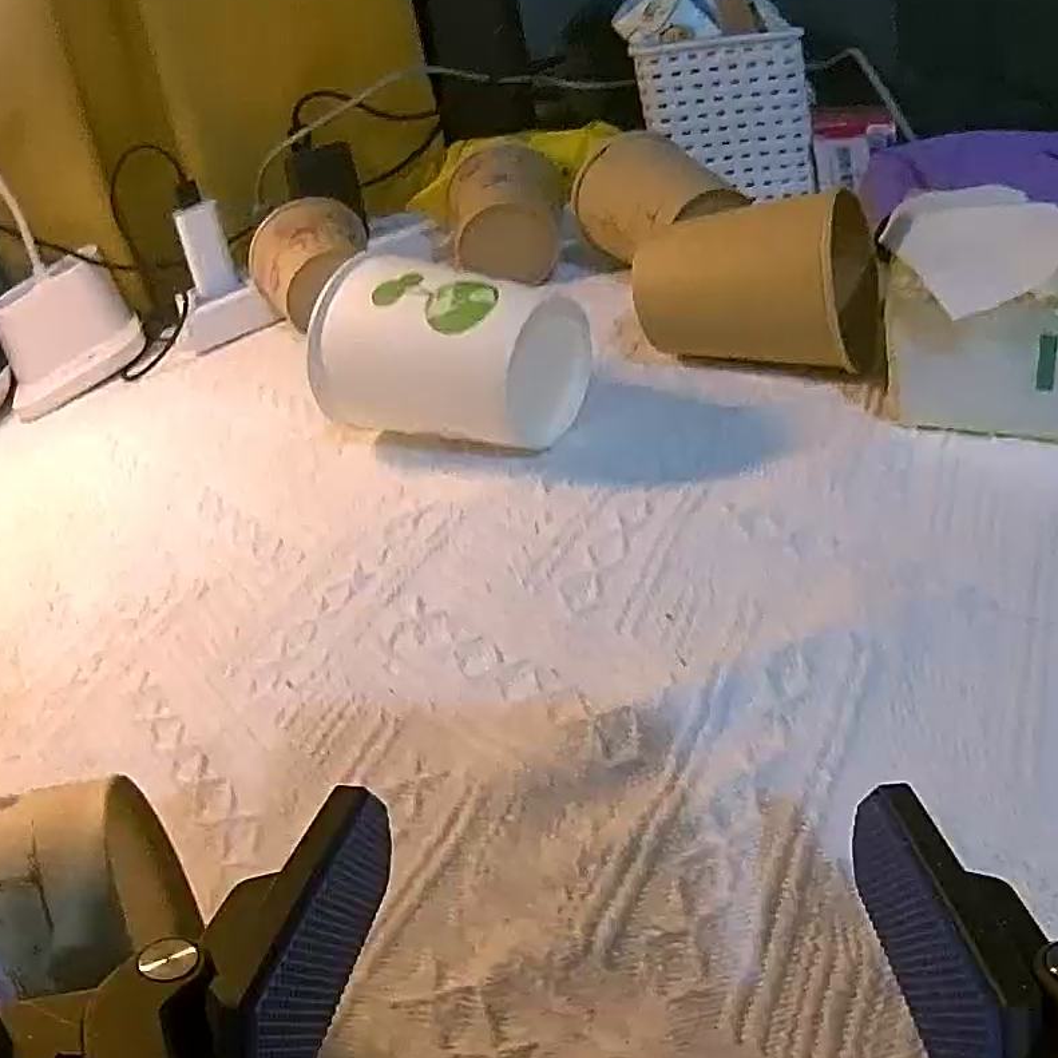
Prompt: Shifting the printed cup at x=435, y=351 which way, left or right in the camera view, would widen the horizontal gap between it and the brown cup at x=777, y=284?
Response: left

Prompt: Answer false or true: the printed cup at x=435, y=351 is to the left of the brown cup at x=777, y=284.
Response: true

